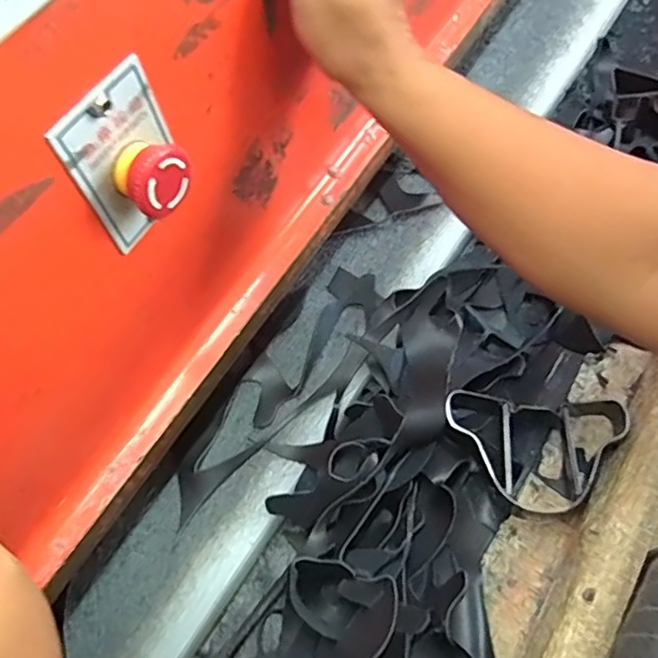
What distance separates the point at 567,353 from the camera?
0.516 metres

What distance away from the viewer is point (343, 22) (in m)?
0.340

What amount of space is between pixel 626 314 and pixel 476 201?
109mm

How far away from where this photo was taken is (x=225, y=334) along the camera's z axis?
465mm

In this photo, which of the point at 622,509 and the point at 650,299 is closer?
the point at 650,299

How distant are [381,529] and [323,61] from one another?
33.6cm

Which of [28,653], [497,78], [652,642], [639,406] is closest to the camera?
[28,653]

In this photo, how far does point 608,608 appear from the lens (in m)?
0.392

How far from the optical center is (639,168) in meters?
0.352

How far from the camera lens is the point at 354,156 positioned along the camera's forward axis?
1.739 ft

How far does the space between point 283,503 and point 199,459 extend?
2.93 inches

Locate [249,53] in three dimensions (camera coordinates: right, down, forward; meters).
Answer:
(-0.048, -0.164, 0.365)

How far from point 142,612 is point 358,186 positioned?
37.1 centimetres

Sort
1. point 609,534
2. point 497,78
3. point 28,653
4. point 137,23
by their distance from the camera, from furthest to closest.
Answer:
1. point 497,78
2. point 609,534
3. point 137,23
4. point 28,653

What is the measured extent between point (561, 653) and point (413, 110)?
1.142 ft

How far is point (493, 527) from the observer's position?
0.457 meters

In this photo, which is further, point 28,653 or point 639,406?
point 639,406

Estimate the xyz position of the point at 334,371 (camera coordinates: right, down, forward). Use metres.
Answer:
(0.004, 0.035, 0.506)

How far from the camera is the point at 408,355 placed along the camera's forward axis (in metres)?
0.515

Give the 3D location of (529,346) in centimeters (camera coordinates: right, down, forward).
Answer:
(17.2, 1.5, 52.9)

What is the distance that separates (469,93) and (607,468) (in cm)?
29.3

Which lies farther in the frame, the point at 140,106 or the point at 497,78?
the point at 497,78

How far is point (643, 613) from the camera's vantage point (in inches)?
10.82
